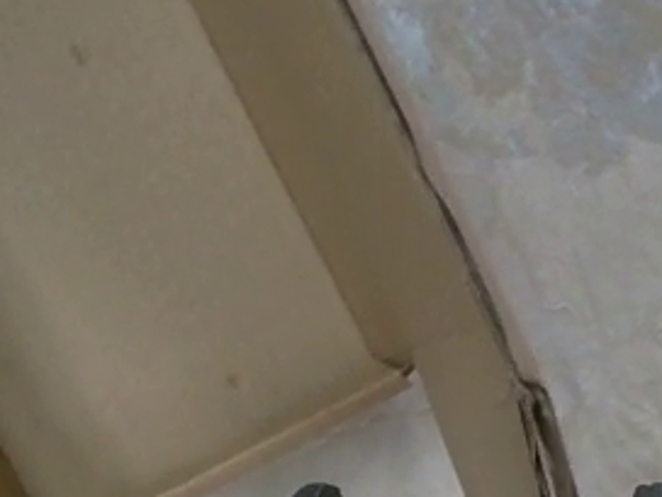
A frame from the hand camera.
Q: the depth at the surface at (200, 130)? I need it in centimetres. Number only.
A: 26.6
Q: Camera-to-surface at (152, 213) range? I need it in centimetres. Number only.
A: 26.4
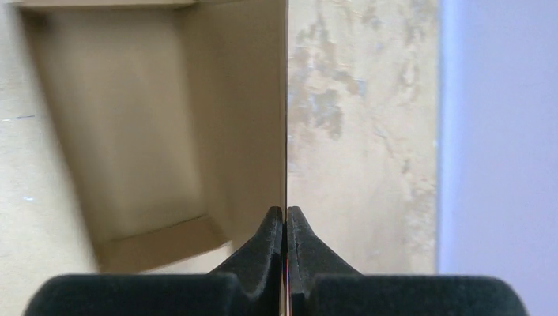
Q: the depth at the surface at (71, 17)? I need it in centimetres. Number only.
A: 22.7
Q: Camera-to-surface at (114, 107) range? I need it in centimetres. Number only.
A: 25.6
